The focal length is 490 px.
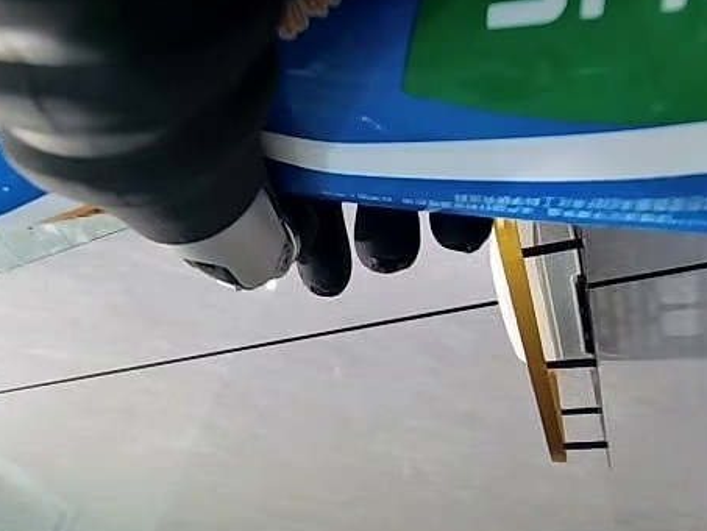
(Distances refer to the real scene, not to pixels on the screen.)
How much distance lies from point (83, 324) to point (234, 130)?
71.9 cm

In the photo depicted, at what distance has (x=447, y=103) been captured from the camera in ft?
0.34

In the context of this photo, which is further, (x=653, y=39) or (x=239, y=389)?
(x=239, y=389)

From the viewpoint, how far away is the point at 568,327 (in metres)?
0.38

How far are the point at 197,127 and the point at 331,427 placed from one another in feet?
2.16

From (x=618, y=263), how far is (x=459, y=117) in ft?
1.25

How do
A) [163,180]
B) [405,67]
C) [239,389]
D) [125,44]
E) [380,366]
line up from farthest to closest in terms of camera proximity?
[239,389] > [380,366] > [405,67] > [163,180] > [125,44]

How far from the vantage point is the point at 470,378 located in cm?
55.4

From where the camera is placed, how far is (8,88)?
6.2cm

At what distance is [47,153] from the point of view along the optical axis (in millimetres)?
74

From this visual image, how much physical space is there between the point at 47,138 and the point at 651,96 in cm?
10.0

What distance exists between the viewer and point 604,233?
41.5 cm

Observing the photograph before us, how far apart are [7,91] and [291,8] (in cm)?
4.2

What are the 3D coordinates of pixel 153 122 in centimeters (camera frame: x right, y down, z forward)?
(-2.8, -2.0, 7.0)

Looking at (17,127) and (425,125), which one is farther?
(425,125)

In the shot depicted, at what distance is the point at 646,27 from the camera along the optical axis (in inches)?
3.41

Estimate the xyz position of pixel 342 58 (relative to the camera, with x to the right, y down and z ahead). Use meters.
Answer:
(-0.002, -0.038, 0.093)

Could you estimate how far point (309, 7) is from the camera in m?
0.08

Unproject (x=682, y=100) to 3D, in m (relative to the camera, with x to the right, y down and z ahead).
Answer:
(0.059, -0.029, 0.091)

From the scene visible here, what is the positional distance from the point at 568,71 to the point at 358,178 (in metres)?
0.04

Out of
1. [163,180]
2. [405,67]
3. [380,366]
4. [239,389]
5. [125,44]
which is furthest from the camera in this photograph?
[239,389]

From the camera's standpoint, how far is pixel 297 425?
27.73 inches
